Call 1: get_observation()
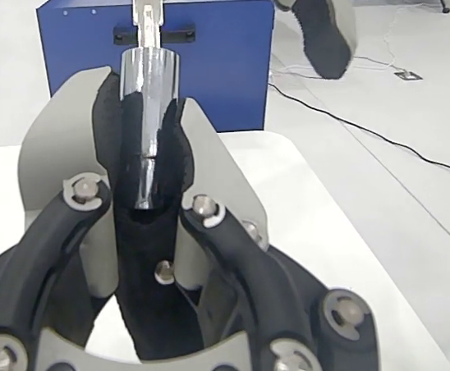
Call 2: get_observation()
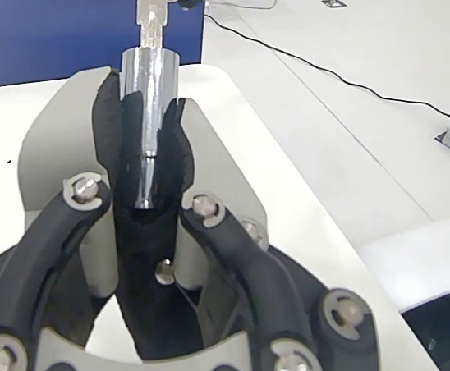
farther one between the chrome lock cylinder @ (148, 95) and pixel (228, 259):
the chrome lock cylinder @ (148, 95)
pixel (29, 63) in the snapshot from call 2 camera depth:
2.1 feet
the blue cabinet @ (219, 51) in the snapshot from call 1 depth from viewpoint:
2.2 feet
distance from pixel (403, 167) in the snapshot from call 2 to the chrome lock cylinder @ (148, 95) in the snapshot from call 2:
4.9 feet
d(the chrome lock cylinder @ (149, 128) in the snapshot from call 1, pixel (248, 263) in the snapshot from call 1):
0.2 feet
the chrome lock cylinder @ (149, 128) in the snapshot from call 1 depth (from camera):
0.4 feet
